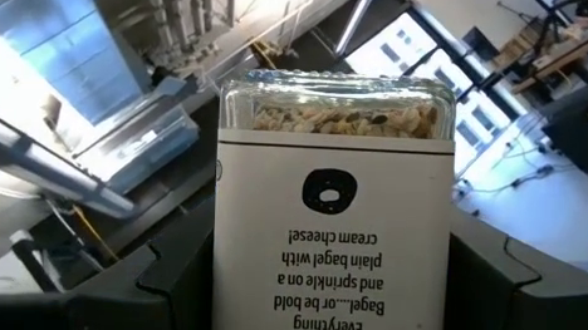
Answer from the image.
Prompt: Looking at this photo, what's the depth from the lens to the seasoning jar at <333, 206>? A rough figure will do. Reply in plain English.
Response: The camera sees the seasoning jar at <333, 206> at a depth of 7cm.

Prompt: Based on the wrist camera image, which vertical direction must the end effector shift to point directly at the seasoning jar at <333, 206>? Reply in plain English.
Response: The gripper, to aim squarely at the seasoning jar at <333, 206>, must move in the image up.

